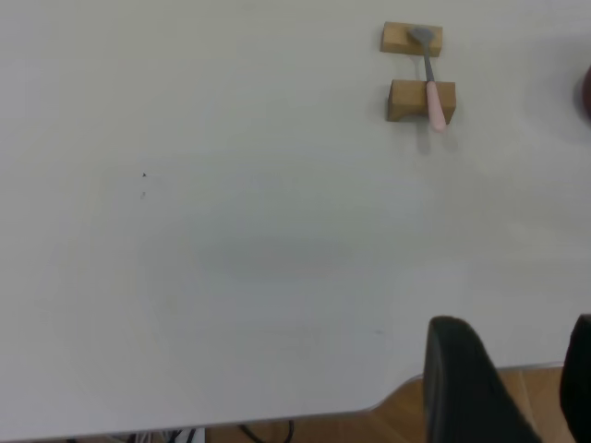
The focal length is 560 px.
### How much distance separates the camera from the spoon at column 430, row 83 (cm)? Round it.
54 cm

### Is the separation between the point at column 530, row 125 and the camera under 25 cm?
no

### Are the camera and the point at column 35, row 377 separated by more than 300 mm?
yes

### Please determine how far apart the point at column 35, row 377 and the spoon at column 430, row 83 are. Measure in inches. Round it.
17 in

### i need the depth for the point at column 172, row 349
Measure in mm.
466 mm

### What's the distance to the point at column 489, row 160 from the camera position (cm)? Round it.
54 cm

